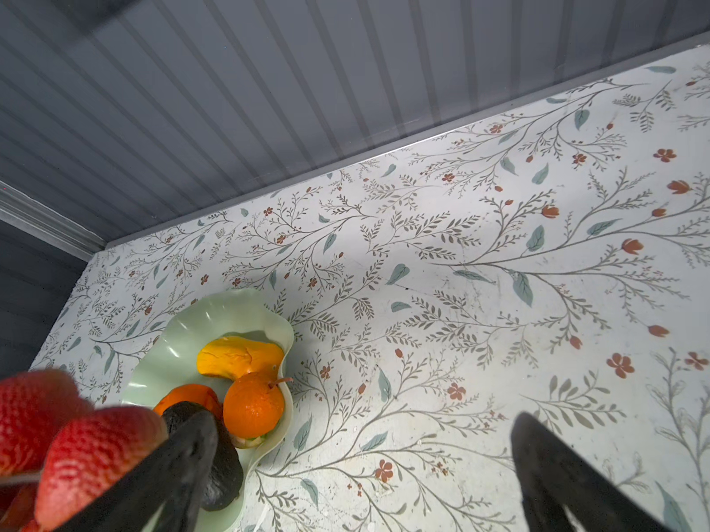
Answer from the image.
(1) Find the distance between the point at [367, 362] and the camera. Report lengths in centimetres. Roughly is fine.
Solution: 32 centimetres
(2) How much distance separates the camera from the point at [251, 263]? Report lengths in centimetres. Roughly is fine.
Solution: 47 centimetres
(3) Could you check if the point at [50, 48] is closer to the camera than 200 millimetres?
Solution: no
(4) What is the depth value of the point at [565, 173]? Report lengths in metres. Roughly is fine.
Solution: 0.32 metres
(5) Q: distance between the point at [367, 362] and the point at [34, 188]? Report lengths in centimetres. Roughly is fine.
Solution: 76 centimetres
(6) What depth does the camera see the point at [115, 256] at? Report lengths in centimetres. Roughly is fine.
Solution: 66 centimetres
